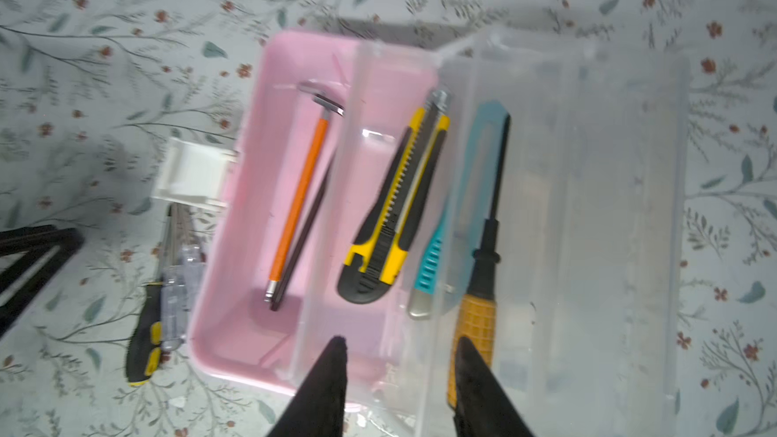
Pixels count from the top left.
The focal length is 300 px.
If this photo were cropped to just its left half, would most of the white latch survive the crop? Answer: yes
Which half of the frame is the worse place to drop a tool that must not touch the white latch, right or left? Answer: left
